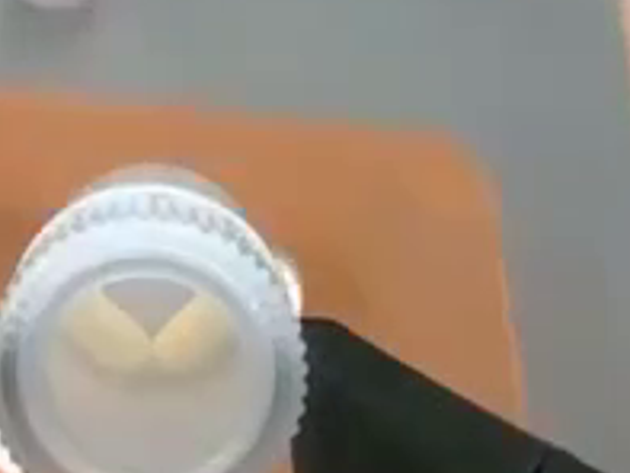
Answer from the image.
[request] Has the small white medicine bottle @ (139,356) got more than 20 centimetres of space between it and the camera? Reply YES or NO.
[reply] NO
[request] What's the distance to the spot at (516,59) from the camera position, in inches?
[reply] 17.4 inches
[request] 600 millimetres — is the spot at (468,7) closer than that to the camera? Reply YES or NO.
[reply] YES
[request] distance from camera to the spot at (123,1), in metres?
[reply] 0.376 metres
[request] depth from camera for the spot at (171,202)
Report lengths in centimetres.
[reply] 10.6 centimetres
